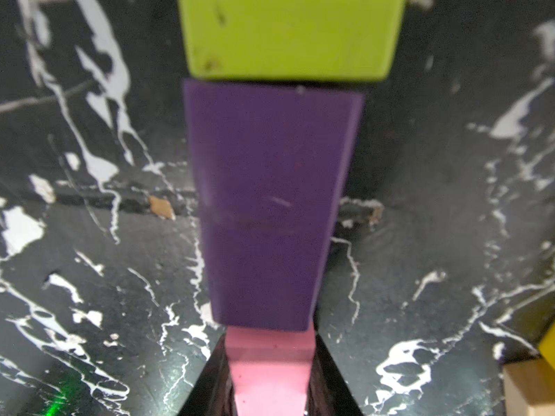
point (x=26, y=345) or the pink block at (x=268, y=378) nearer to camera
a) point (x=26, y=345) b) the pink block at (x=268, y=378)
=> b
